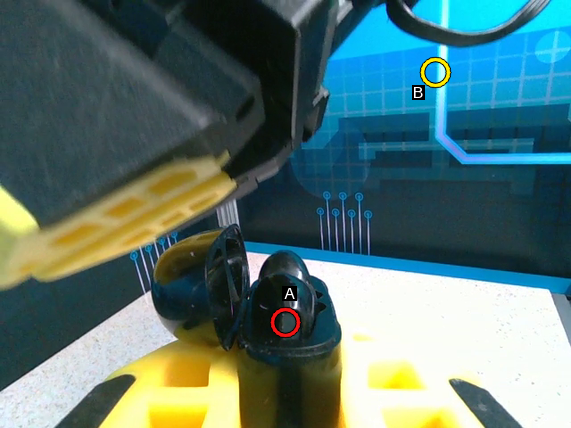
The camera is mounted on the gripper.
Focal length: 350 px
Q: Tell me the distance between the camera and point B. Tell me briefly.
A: From the lens, point B is about 59.6 centimeters away.
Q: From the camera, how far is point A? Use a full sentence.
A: The image puts point A at a depth of 6.4 centimeters.
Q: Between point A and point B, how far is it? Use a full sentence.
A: The actual distance between point B and point A is close to 64.8 centimeters.
